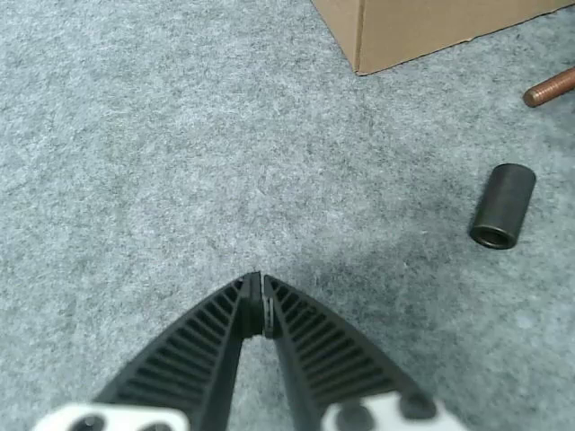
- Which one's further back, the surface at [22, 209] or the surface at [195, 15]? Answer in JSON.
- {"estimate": "surface at [195, 15]"}
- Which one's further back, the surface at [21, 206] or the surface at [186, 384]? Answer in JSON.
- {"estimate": "surface at [21, 206]"}
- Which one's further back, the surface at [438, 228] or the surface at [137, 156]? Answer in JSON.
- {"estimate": "surface at [137, 156]"}
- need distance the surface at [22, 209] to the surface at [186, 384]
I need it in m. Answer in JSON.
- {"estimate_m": 0.17}
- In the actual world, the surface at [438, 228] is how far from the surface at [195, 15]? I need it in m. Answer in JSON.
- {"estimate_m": 0.19}
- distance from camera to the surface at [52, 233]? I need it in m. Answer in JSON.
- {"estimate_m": 0.20}
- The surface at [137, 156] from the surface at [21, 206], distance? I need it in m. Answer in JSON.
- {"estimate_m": 0.06}
